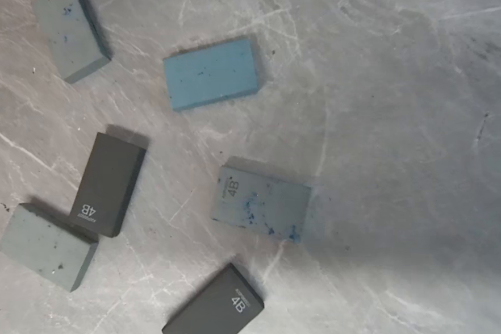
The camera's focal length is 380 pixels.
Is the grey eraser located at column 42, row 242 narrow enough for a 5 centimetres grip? yes
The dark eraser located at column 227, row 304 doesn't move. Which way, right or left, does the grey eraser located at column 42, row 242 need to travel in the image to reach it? right
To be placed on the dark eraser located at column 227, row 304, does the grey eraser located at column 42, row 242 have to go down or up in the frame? down
